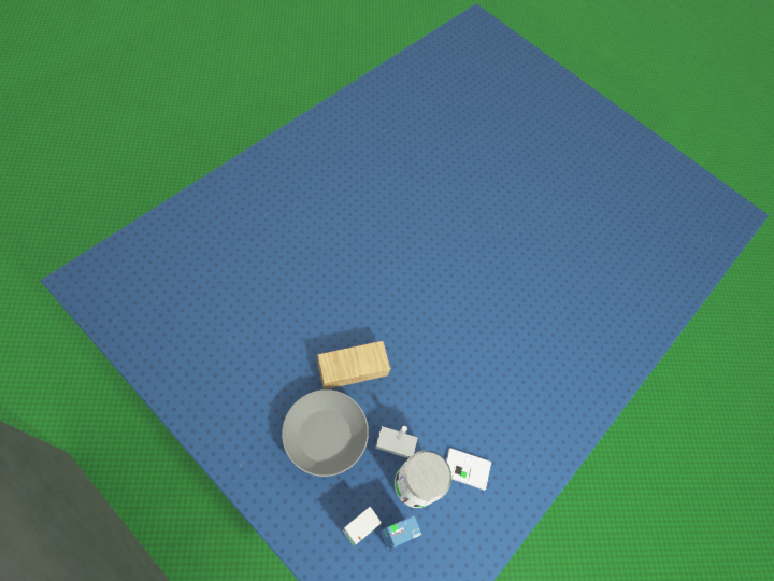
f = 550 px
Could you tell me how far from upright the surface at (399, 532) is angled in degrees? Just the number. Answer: 90
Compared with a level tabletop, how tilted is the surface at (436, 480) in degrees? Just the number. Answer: 0
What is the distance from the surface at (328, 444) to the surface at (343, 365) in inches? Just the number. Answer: 5.3
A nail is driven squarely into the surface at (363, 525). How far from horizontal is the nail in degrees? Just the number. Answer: 90
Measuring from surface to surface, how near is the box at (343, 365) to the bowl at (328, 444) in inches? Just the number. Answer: 0.4
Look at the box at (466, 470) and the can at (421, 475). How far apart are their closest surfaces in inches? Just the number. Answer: 0.4
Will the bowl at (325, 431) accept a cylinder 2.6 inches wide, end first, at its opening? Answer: yes
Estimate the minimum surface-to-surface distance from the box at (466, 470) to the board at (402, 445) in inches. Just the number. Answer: 2.3
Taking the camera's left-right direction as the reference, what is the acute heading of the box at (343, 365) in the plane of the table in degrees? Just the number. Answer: 15
